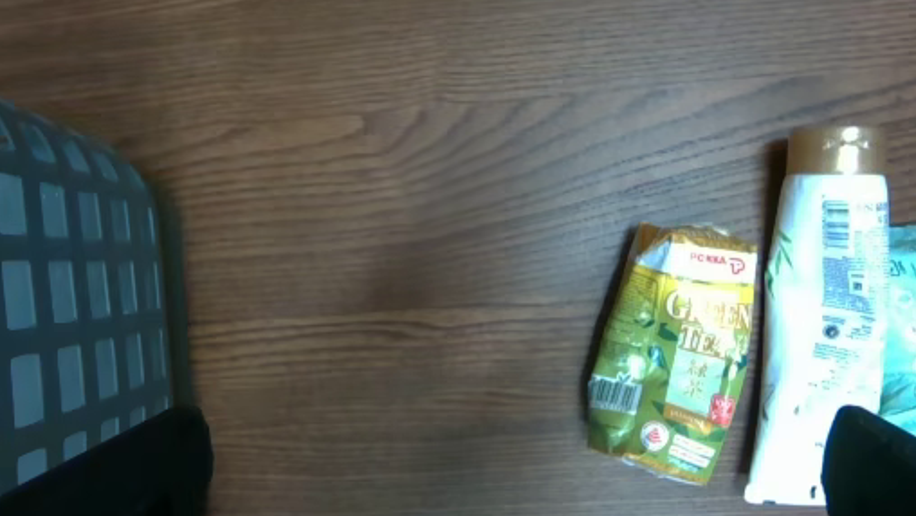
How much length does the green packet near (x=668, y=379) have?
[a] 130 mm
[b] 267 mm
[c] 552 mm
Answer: a
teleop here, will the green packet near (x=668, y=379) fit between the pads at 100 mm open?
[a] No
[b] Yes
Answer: b
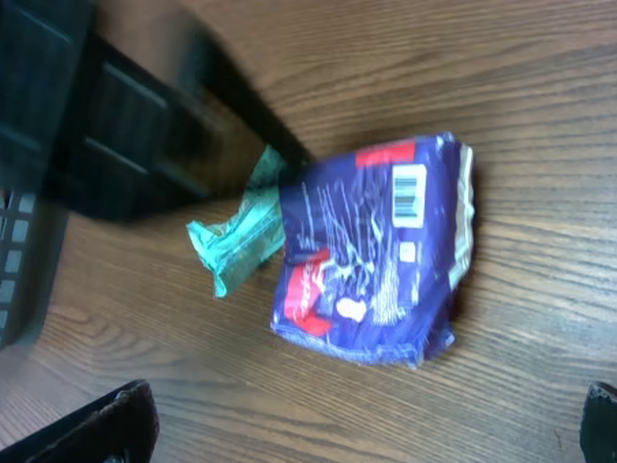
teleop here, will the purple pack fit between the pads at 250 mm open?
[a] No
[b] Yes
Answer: b
